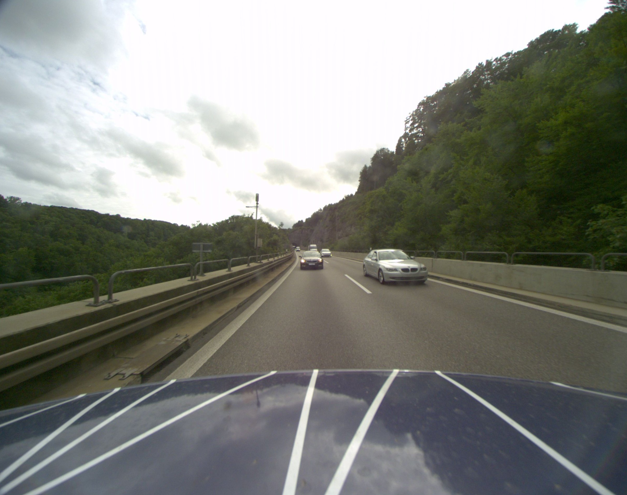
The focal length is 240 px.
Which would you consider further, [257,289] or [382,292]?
[257,289]

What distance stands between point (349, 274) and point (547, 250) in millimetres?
8864

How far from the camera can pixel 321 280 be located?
12.4 meters

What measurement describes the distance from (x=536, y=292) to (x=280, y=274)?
11723 mm

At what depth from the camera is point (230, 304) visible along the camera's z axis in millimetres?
6896

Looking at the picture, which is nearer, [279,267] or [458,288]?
[458,288]

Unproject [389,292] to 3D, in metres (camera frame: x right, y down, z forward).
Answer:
(2.79, 1.64, 8.66)

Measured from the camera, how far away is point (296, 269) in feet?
64.8

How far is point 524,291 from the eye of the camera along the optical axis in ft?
22.5

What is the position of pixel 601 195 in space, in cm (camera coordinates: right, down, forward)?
(1123, -204, 918)

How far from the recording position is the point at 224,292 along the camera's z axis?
666cm

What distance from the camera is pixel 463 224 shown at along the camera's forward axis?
50.6 ft

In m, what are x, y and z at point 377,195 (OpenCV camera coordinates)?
(10.69, -8.59, 39.80)

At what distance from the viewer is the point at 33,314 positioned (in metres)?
45.9

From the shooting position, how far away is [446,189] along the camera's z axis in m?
29.2

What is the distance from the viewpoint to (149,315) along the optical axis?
3835 mm

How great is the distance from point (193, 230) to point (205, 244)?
31.9ft

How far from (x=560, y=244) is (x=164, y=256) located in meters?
71.7

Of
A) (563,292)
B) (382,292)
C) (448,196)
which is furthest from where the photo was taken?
(448,196)

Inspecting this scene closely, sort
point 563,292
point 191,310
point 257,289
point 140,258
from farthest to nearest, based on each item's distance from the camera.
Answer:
1. point 140,258
2. point 257,289
3. point 563,292
4. point 191,310

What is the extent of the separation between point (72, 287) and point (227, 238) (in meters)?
35.8

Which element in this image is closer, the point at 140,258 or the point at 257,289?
the point at 257,289

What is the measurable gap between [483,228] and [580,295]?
818 centimetres
